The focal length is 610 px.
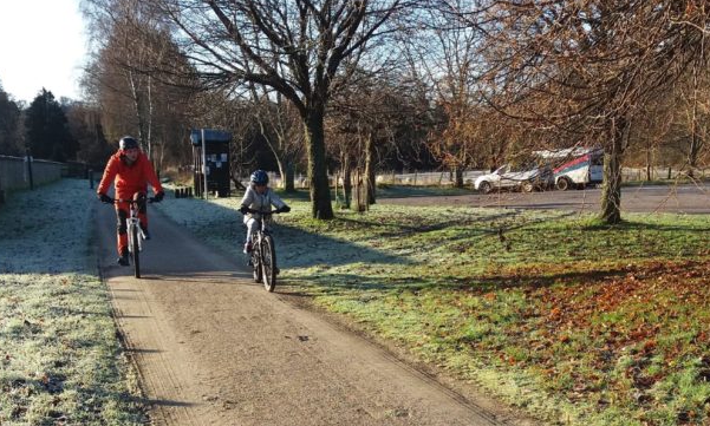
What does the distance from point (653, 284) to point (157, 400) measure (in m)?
5.67

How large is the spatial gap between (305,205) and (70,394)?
17.9 m

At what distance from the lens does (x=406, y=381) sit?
5017 millimetres

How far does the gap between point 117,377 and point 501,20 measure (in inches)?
204

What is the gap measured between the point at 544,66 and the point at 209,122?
82.2ft

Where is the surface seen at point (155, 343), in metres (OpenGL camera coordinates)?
(-1.97, -1.29, -6.04)

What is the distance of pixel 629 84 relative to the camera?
18.8 feet

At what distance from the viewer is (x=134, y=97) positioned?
142 feet

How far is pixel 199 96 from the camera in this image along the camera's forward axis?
16260 millimetres

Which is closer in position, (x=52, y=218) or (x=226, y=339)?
(x=226, y=339)

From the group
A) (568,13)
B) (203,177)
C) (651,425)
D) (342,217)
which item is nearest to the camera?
(651,425)

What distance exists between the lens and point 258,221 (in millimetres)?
9199

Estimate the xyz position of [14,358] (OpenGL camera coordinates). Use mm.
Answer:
(-2941, -1256, -5292)

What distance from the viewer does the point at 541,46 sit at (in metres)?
5.92

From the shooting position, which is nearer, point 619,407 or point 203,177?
point 619,407

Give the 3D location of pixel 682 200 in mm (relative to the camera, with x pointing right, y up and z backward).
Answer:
(11323, 450, -21235)

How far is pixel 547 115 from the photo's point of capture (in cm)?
705

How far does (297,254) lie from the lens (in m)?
12.1

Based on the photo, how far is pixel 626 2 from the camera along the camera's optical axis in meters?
5.55

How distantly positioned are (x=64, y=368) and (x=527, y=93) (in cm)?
572

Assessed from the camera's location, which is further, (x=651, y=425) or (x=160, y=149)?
(x=160, y=149)

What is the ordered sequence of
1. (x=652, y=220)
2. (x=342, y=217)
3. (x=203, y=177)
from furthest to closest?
(x=203, y=177), (x=342, y=217), (x=652, y=220)

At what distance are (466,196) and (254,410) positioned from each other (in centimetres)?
2831
